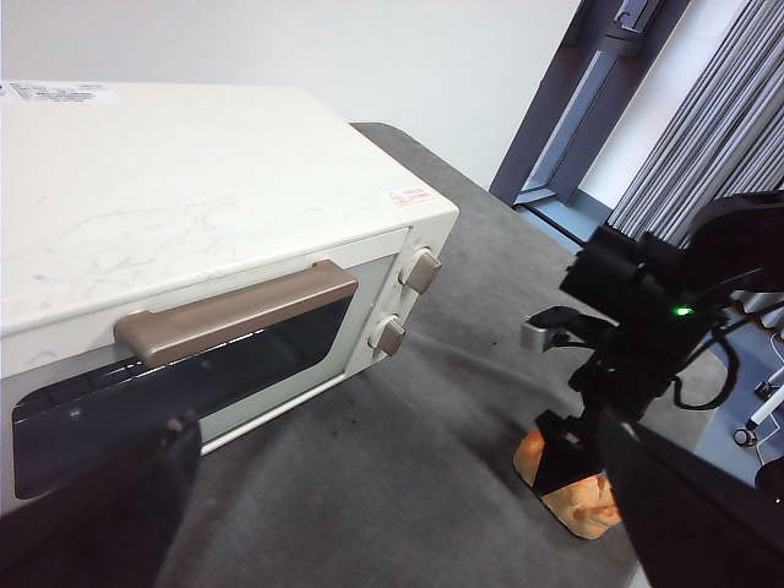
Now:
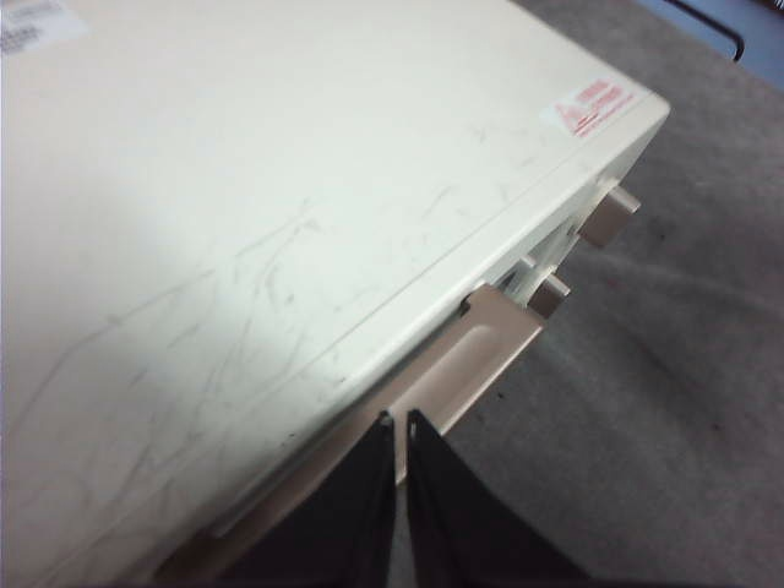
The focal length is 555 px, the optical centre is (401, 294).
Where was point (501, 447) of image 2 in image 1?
[348, 455]
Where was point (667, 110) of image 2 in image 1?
[455, 209]
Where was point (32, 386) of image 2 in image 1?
[69, 225]
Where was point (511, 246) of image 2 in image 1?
[346, 240]
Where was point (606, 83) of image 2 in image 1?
[422, 190]
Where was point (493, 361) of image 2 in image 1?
[323, 287]
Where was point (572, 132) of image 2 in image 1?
[395, 204]
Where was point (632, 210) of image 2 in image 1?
[437, 266]
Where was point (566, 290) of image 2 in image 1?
[402, 331]
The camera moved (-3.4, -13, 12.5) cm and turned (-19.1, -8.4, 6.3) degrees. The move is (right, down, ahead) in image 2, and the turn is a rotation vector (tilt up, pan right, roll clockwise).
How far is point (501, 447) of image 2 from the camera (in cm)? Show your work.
In image 1: (348, 455)
Lens distortion: small
Without the rotation = (348, 455) rotated by (19.1, 8.4, -6.3) degrees = (438, 266)
Parallax in y = 266 - 447 = -181 px
Pixels from centre = 266 - 294 = -28 px
Depth = (focal length · move down - pixels from centre · move ahead) / parallax = (555 · (-13) - (-28) · 12.5) / (-181) = (-7215 - (-350)) / (-181) = -6865 / (-181) = 37.9 cm
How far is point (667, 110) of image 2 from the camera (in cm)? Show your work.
In image 1: (455, 209)
Lens distortion: small
Without the rotation = (455, 209) rotated by (19.1, 8.4, -6.3) degrees = (529, -15)
Parallax in x = 529 - 667 = -138 px
Pixels from centre = 529 - 401 = 128 px
Depth = (focal length · move right - pixels from centre · move ahead) / parallax = (555 · (-3.4) - 128 · 12.5) / (-138) = (-1887 - 1600) / (-138) = -3487 / (-138) = 25.3 cm
